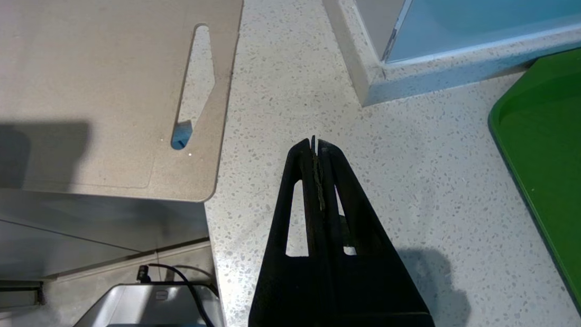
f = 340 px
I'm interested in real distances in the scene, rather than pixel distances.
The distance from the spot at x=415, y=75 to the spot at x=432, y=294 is 7 in.
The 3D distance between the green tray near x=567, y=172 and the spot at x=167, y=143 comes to 14 in.
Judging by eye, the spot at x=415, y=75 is 12 in from the camera.
